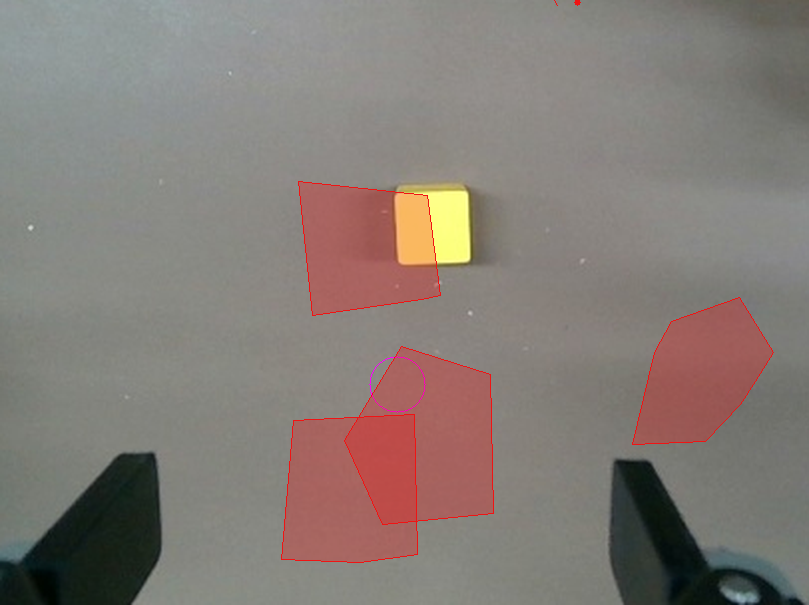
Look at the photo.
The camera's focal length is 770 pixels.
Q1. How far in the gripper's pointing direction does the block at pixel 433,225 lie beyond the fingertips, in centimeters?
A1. 36.6 centimeters

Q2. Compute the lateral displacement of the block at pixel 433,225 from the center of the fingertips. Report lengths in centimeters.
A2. Right: 0.8 centimeters

